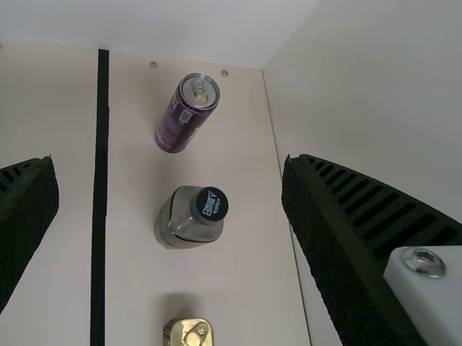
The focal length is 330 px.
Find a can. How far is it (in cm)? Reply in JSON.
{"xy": [196, 97], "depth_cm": 42.0}
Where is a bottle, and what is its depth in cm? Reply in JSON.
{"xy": [191, 215], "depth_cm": 35.7}
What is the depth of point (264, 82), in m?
0.67
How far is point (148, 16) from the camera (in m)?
0.52
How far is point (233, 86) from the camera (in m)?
0.64
